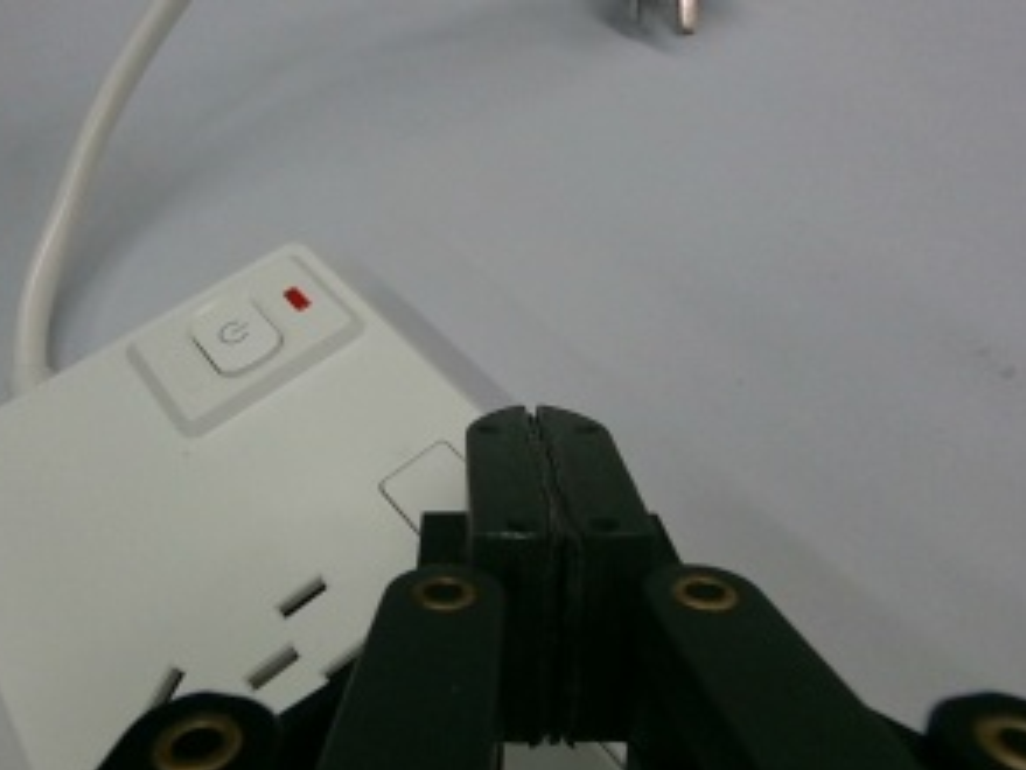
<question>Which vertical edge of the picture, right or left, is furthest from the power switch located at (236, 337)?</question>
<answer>right</answer>
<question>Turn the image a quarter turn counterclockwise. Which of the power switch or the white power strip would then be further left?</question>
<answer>the power switch</answer>
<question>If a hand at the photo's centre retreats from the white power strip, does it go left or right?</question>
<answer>right</answer>
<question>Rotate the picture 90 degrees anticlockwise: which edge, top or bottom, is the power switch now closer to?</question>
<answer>bottom</answer>
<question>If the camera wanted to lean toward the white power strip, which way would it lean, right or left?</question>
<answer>left</answer>
